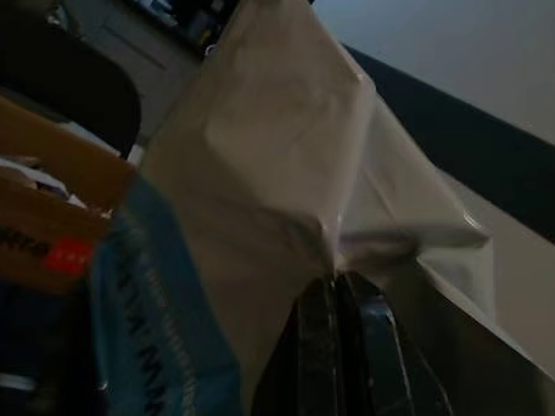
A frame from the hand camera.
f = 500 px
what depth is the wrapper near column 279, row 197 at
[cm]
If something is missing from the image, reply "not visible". 11.2 cm
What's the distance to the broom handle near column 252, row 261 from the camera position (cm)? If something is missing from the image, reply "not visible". not visible
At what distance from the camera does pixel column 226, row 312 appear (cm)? 11.9 cm
